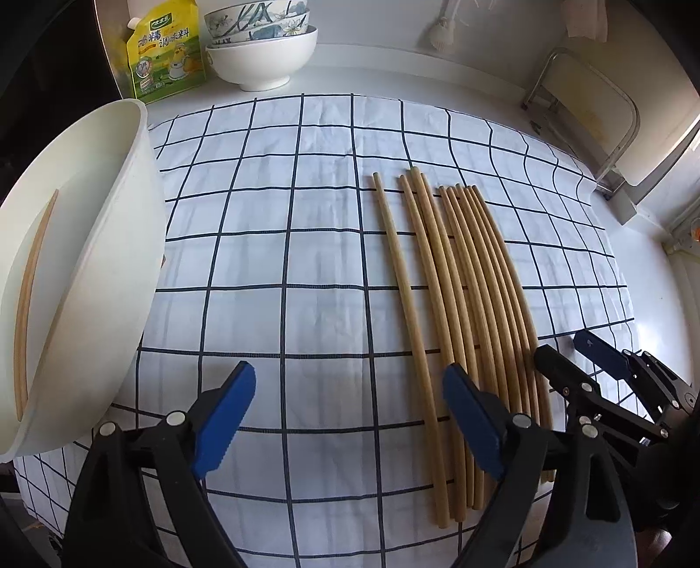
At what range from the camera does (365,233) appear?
171mm

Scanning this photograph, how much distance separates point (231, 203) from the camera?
17.0cm

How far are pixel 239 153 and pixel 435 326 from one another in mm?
204

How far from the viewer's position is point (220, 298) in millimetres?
143

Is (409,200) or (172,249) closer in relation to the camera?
(172,249)

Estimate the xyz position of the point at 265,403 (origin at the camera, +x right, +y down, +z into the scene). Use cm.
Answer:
(-4.3, 5.6, 12.4)

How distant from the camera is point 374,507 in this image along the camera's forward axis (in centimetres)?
10.8

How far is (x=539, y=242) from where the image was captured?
0.188 meters

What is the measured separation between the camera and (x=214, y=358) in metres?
0.130

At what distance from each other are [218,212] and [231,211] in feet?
0.033

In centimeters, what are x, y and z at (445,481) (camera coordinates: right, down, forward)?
(5.2, 10.3, 11.3)

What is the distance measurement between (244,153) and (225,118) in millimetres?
61

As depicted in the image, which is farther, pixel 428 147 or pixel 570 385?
pixel 428 147

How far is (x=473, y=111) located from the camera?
0.915ft

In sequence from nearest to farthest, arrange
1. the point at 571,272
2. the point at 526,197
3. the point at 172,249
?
1. the point at 172,249
2. the point at 571,272
3. the point at 526,197

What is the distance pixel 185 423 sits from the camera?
66mm

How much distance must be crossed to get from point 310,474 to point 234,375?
0.213 ft

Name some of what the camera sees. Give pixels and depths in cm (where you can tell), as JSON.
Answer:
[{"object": "checked cloth", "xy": [271, 262], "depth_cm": 15.5}, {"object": "white tub", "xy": [118, 279]}, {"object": "loose chopsticks", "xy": [455, 314], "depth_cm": 14.9}]
